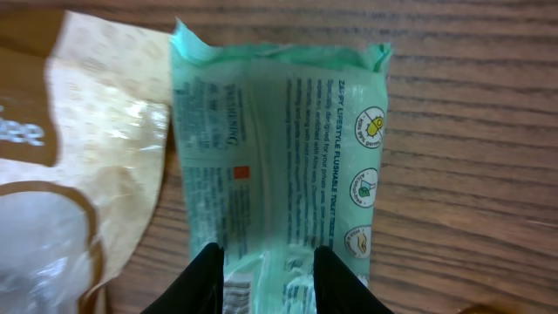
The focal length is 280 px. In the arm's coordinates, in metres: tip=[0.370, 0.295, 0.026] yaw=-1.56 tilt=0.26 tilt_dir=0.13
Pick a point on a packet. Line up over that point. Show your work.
Packet: at (280, 109)
Going straight down, the gripper lands at: (276, 247)
Gap right in the picture ~ 0.002 m
Gap up in the picture ~ 0.050 m
Picture right, in the arm's axes = (cos(yaw), sin(yaw)) = (cos(-1.56), sin(-1.56)) = (0.011, -1.000)
Picture up, in the arm's axes = (-sin(yaw), cos(yaw)) = (1.000, 0.011)
Move = gap right * picture right + gap up * picture up = 0.002 * (0.011, -1.000) + 0.050 * (1.000, 0.011) = (0.050, -0.001) m
New position = tip + move = (0.370, 0.295) + (0.050, -0.001) = (0.420, 0.294) m
Distance to move = sqrt(0.050**2 + (-0.001)**2) = 0.050 m
Already lined up (within 0.02 m)? 0.050 >= 0.02, so no
